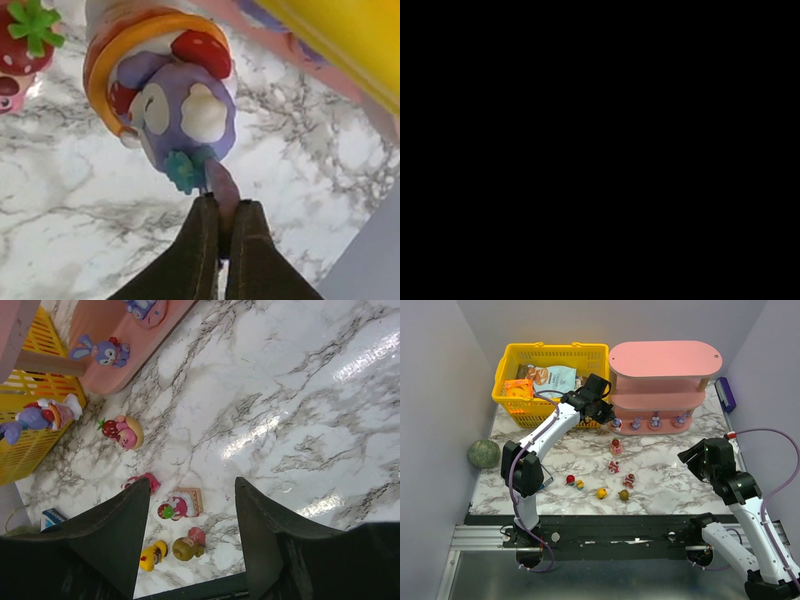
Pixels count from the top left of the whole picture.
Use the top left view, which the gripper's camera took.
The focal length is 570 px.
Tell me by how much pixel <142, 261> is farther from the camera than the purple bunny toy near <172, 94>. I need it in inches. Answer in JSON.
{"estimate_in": 12.0}
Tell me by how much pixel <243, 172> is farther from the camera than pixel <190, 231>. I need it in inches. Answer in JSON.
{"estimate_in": 14.1}
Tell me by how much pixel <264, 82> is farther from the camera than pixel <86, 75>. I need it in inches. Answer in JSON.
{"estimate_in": 9.8}
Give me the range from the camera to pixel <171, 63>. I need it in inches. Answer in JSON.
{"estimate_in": 6.8}
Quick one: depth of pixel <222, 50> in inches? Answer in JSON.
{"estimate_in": 7.0}
